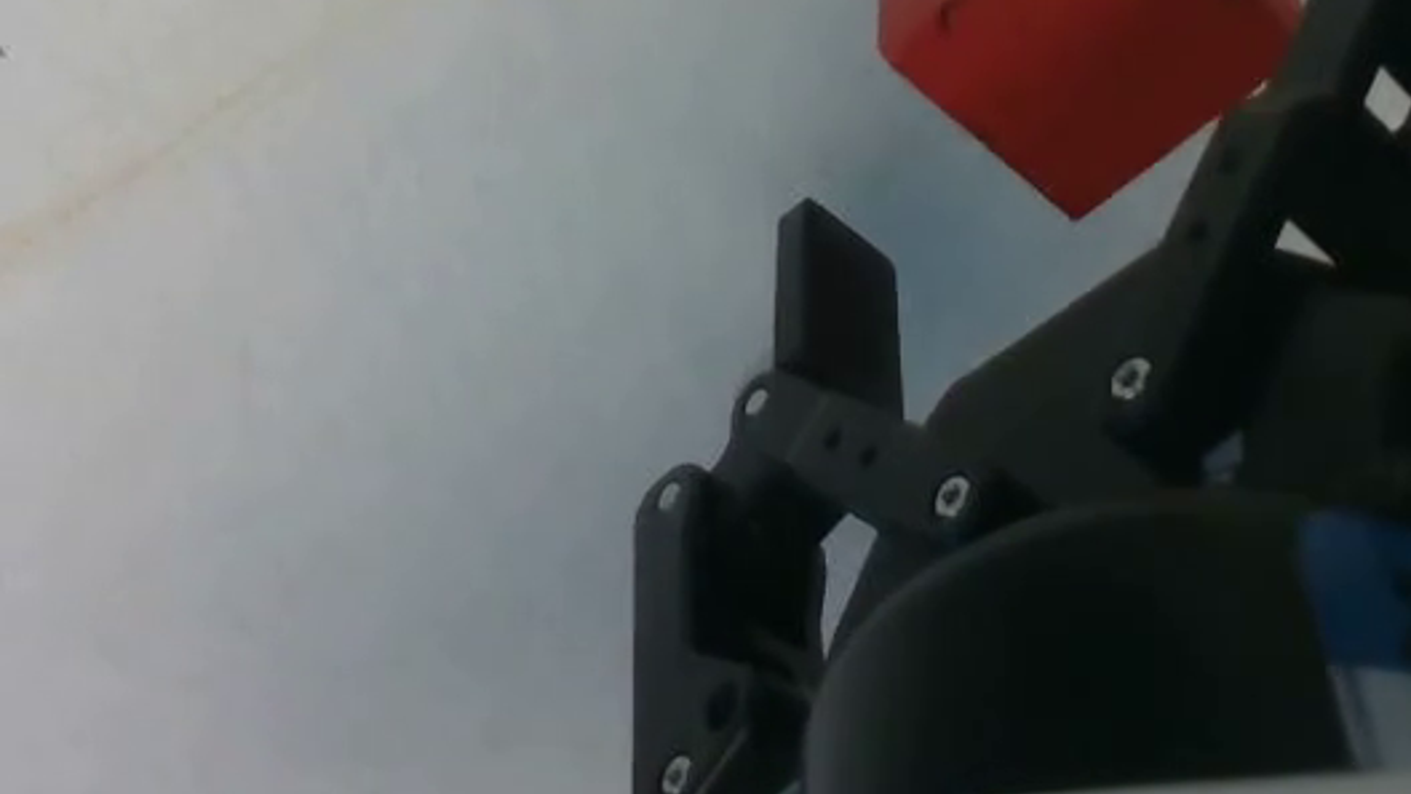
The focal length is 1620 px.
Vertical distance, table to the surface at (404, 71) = 0.00 meters
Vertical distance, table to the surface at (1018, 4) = 0.05 meters
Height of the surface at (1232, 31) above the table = 0.05 meters
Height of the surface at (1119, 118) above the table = 0.05 meters
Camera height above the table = 0.26 meters
